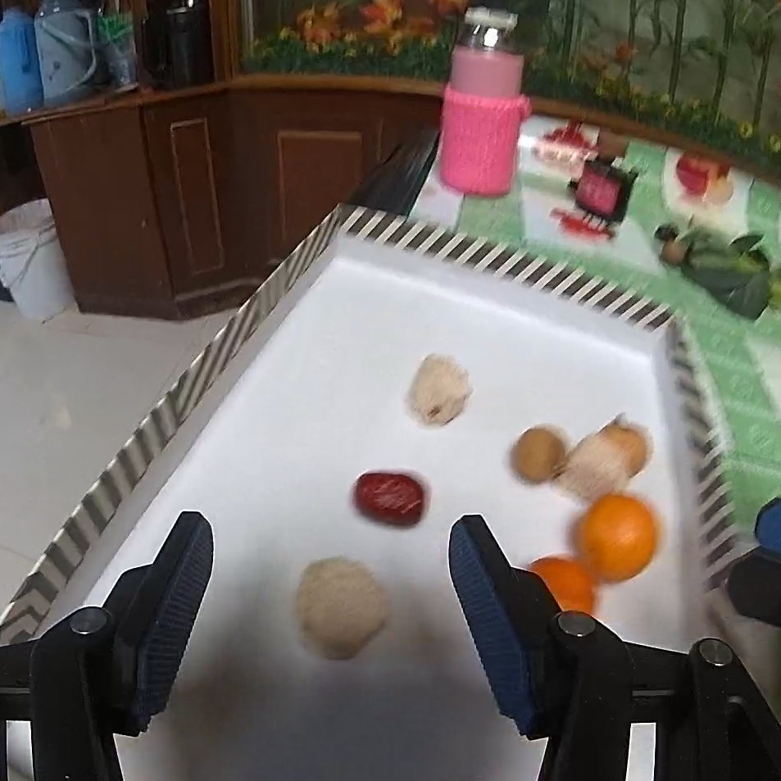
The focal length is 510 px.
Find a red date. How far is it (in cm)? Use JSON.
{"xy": [389, 497], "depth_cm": 17.9}
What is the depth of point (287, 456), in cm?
20.6
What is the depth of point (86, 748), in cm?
4.8
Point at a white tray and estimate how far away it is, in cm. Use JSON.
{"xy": [500, 305], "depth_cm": 29.0}
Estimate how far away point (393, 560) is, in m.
0.177
